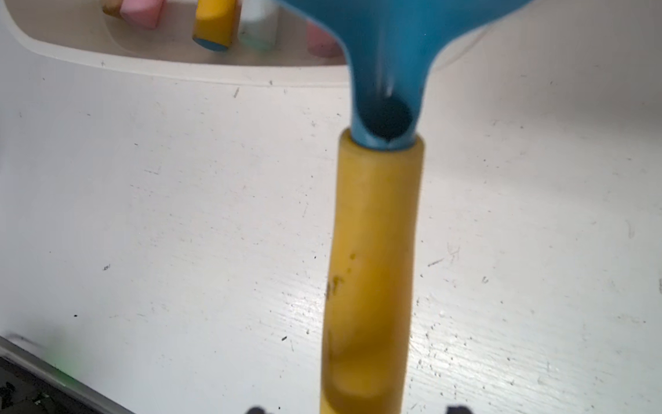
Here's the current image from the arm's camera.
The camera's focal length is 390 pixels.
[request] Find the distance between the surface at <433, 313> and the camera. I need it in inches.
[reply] 9.9 inches
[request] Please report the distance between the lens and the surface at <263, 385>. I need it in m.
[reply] 0.311 meters
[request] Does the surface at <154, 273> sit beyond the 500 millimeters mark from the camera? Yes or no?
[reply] no
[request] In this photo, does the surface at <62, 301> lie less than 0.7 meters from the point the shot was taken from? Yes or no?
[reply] yes
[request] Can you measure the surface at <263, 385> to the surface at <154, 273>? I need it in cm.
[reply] 13.2 centimeters
